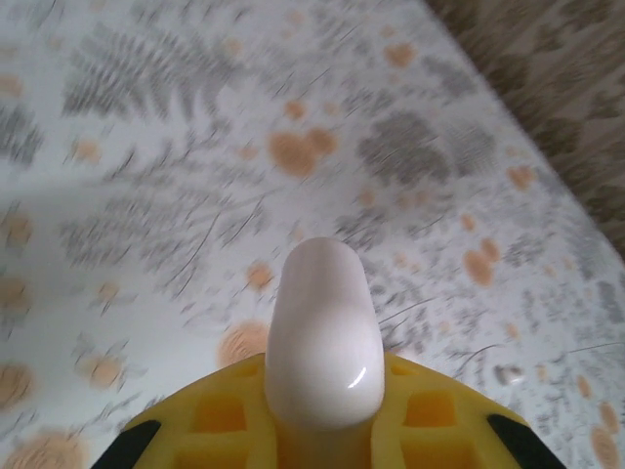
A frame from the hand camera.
Find the depth of the point at x=523, y=35. Roughly is fine.
637 mm
Find the depth of the point at x=387, y=30. Roughly is fine.
541 mm
Find the depth of the point at x=444, y=287. Roughly is fine.
346 mm
